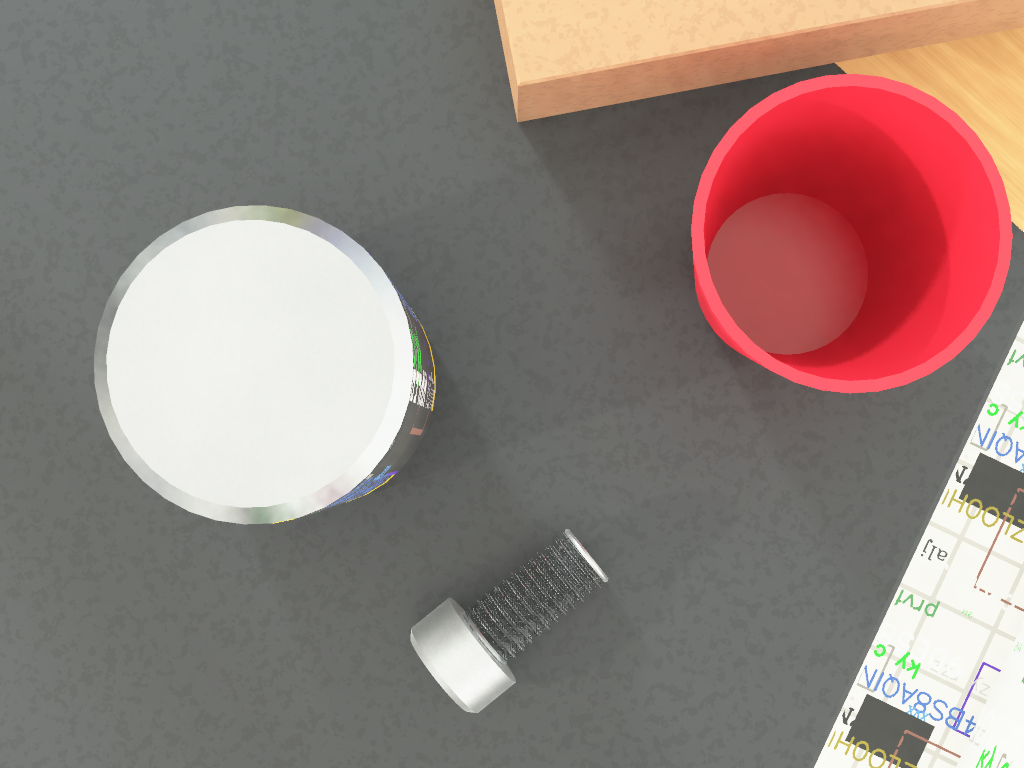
The depth of the bolt seen at x=500, y=625 is 42.9 cm.
Measured point to point, the bolt seen at x=500, y=625 and the can seen at x=261, y=367 are 12.5 cm apart.
From where the picture was taken, the point at x=512, y=675 is about 43.7 cm away.
The 3D distance between the point at x=54, y=521 and the point at x=938, y=386 comes to 26.9 cm.
